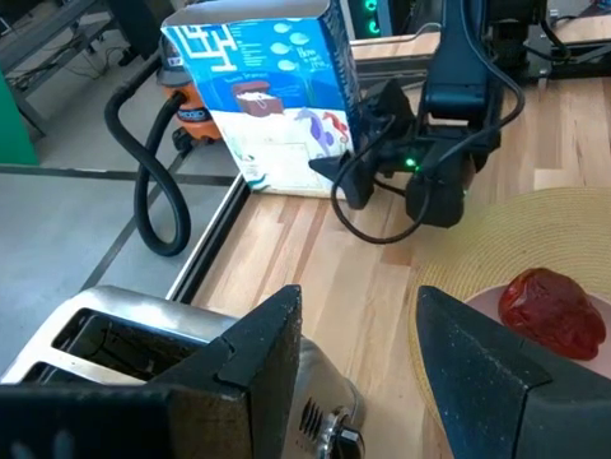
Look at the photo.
nearer to lens (the point at <572, 49> / the point at <15, 272>) = The point at <572, 49>.
greater camera distance (the point at <383, 22>, the point at <322, 226>) = The point at <383, 22>.
the point at <322, 226> distance from the point at <553, 311> = 0.3 m.
the point at <553, 311>/the point at <149, 38> closer to camera = The point at <553, 311>.
camera depth of the point at <134, 256> = 2.1 m.
